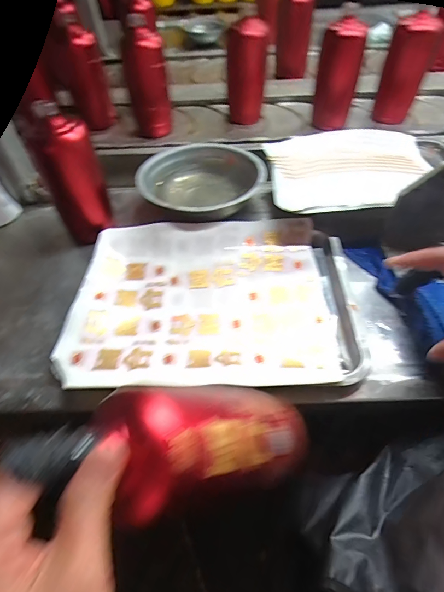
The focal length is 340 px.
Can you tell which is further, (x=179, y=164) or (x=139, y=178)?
(x=179, y=164)

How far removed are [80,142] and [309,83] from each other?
0.548 metres

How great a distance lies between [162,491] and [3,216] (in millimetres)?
560

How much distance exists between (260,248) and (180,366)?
0.219 metres

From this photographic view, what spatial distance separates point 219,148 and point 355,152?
0.232 metres

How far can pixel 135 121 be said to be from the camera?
72.1cm

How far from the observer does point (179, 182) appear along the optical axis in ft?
1.973

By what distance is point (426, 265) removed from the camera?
0.286 m

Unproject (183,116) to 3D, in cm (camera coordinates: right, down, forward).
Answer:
(-8.1, -38.2, 72.8)

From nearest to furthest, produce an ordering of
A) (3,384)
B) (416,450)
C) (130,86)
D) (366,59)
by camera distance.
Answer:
1. (416,450)
2. (3,384)
3. (130,86)
4. (366,59)

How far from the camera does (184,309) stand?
0.433m

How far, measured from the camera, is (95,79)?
0.676 meters

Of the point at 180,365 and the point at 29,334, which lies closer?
the point at 180,365

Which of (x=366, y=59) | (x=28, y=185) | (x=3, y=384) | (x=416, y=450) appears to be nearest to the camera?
(x=416, y=450)

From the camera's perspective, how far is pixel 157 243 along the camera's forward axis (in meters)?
0.507

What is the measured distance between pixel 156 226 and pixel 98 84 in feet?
1.291

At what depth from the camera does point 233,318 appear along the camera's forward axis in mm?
420

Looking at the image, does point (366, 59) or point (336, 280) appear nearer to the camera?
point (336, 280)

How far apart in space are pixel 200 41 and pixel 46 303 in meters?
1.068

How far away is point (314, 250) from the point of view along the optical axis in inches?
19.40

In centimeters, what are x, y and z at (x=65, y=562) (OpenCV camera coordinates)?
(-6.6, 11.3, 14.5)

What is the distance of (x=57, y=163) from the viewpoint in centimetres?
44.8

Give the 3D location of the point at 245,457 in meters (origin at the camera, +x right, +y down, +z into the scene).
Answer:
(0.016, 0.110, 0.233)
